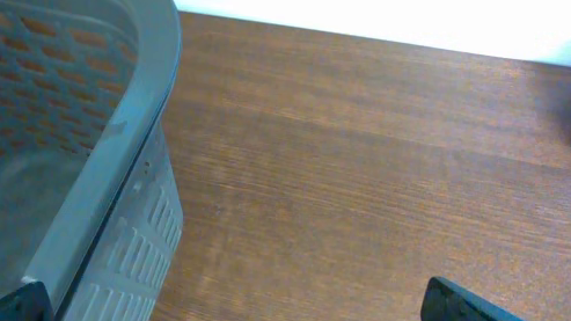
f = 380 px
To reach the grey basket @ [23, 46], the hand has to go left.
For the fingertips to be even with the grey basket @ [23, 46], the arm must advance 8 in.
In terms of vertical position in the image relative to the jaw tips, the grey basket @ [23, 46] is further up.
